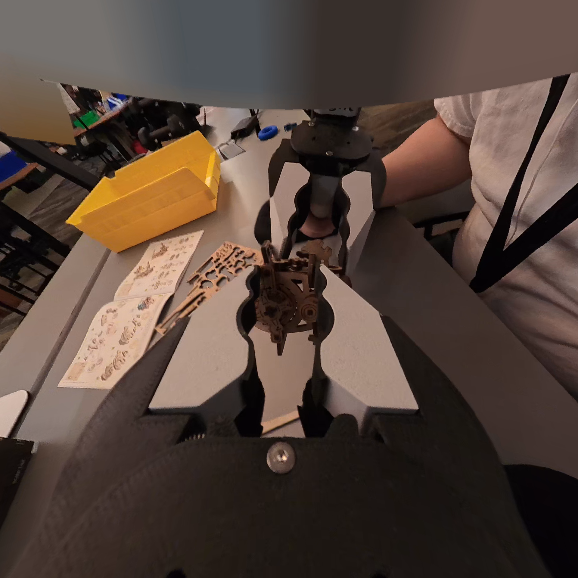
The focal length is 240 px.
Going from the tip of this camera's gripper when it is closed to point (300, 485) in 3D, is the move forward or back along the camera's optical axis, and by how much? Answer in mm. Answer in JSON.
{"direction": "back", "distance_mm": 106}

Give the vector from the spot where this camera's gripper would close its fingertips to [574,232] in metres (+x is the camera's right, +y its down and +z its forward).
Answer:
(0.210, -0.027, 0.025)

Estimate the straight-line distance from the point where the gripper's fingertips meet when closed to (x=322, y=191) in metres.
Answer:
0.116

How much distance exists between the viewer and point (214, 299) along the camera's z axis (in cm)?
10.4

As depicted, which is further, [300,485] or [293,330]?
[293,330]

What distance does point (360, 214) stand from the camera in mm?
184

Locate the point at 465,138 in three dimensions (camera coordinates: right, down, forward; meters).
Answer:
(0.219, -0.187, 0.301)

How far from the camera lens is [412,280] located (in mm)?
262

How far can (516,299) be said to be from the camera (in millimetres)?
244

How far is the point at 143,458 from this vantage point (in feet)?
0.176

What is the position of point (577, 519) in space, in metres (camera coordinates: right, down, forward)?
(0.150, 0.120, 0.126)

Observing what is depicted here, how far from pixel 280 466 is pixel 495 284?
1.018ft

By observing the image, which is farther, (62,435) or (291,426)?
(62,435)

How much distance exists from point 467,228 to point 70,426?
1.849 feet

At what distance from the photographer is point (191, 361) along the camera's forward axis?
7.6 cm

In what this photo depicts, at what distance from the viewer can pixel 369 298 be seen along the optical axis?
266mm

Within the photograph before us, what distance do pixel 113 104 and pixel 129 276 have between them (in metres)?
4.683

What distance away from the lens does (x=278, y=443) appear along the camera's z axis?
0.053 metres

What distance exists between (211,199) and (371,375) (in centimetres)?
50.6

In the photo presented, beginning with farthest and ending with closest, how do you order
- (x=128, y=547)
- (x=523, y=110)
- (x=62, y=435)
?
(x=62, y=435) > (x=523, y=110) > (x=128, y=547)

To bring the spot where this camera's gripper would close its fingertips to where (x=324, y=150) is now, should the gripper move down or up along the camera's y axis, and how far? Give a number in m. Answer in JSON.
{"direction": "up", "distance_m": 0.105}

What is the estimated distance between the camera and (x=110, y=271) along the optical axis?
521 mm

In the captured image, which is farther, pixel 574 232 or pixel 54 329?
pixel 54 329

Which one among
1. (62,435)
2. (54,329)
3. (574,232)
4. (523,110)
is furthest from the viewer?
(54,329)

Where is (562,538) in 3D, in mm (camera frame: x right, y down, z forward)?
(140, 127, 124)

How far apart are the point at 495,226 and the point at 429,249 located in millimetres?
62

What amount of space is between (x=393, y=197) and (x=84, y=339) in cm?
52.8
